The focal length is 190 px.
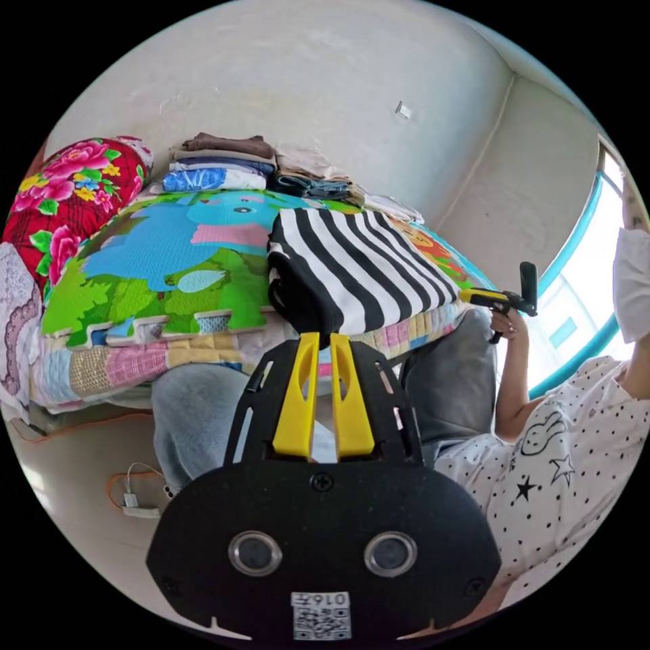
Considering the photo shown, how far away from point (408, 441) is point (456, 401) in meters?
0.53

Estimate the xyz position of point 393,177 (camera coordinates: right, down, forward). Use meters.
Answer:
(0.509, -1.168, 1.124)

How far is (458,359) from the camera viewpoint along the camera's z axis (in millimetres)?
489

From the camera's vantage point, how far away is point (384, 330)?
1.121 feet

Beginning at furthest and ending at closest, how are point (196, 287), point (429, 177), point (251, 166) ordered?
1. point (429, 177)
2. point (251, 166)
3. point (196, 287)

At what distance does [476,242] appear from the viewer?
4.771 feet

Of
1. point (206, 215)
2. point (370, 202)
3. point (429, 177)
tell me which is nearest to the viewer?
point (206, 215)

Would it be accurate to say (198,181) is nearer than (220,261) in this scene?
No

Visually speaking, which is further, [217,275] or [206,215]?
[206,215]

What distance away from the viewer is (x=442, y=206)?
1.53m

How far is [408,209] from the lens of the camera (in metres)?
0.93

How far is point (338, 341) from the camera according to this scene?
11.3cm

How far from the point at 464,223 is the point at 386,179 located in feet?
3.50

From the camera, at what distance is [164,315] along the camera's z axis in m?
0.19

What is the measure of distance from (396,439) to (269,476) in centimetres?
4.5

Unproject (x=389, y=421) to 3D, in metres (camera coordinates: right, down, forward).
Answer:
(0.025, 0.035, 0.068)

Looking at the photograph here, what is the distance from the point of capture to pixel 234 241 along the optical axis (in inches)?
12.71

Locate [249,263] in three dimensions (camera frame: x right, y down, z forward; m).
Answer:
(-0.131, -0.115, 0.295)

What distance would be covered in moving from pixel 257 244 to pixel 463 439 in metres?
0.66

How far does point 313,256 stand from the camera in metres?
0.28

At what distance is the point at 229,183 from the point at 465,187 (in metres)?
2.21

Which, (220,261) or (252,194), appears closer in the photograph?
(220,261)

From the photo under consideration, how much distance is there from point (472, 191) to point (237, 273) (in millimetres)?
2362
